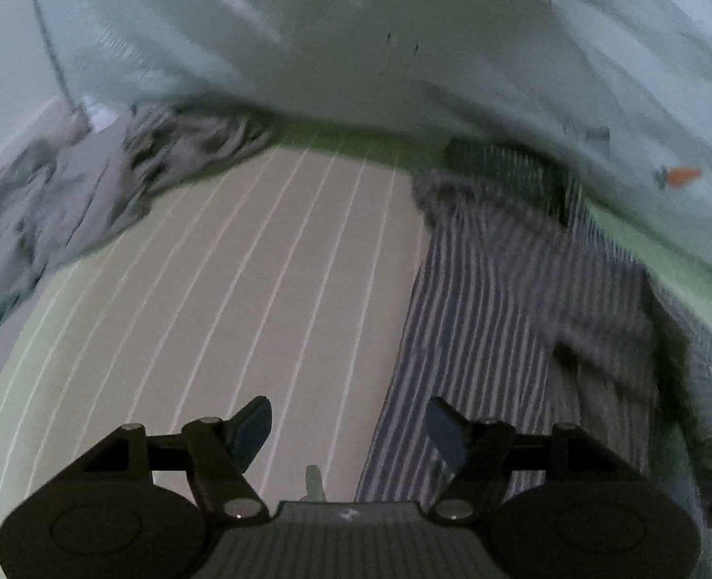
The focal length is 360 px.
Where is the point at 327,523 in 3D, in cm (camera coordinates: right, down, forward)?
(-0.5, 4.1, 5.4)

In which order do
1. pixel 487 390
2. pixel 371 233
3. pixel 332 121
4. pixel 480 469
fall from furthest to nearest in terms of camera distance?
pixel 332 121
pixel 371 233
pixel 487 390
pixel 480 469

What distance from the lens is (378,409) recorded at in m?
0.245

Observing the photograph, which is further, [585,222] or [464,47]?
[585,222]

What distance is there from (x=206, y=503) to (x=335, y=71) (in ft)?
1.324

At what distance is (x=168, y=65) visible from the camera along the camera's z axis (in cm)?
37.3

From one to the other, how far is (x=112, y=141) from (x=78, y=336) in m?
0.314

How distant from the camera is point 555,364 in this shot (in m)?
0.240

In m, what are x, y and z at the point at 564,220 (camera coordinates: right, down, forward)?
(0.247, -0.088, 0.374)

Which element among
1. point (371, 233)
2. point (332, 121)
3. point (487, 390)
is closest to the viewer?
point (487, 390)

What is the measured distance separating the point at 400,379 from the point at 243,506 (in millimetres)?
197

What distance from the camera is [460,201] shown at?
13.60 inches

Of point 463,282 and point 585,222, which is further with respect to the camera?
point 585,222

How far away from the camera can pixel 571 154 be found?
1.119 feet

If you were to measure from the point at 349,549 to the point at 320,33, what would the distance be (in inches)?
15.56

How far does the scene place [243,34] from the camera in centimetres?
31.2

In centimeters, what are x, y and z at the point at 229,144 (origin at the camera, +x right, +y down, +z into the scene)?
(-15.0, -18.0, 39.6)

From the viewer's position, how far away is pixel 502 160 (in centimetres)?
42.1

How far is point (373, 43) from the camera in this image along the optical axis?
0.297m

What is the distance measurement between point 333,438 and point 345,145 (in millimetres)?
365

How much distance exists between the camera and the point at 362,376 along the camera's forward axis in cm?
26.0

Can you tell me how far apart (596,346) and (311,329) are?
23.5 centimetres

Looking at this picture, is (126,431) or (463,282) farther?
(463,282)
